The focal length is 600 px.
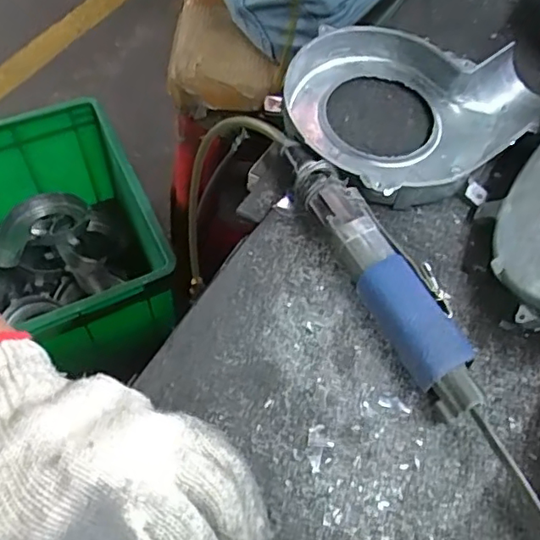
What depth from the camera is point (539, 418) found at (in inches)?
12.74

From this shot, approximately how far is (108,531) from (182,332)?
12.6 centimetres

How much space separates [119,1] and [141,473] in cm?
165.4

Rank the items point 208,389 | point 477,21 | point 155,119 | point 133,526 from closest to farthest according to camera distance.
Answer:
point 133,526, point 208,389, point 477,21, point 155,119

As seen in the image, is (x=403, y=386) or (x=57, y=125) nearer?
(x=403, y=386)

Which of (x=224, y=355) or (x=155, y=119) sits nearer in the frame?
(x=224, y=355)

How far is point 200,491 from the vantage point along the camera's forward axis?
0.262 m

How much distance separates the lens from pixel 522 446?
31.8 cm

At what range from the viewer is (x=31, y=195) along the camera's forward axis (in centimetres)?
117.7

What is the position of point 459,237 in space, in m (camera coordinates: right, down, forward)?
(0.126, -0.021, 0.394)

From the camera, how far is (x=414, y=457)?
31.3cm

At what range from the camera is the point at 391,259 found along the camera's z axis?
13.36 inches

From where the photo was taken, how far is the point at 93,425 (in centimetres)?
25.7

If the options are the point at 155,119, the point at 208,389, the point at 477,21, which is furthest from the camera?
the point at 155,119

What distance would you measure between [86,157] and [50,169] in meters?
0.070

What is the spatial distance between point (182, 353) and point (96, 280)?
817mm

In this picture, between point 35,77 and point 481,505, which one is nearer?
point 481,505

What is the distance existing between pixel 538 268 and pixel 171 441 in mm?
214

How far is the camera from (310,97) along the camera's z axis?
1.476 ft

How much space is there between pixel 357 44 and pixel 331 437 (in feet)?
0.975

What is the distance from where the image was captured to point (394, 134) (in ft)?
1.407

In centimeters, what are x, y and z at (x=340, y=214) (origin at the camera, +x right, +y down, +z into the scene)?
(4.2, -3.4, 35.6)

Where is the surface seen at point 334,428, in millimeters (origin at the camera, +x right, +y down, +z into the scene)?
(34, 84, 320)
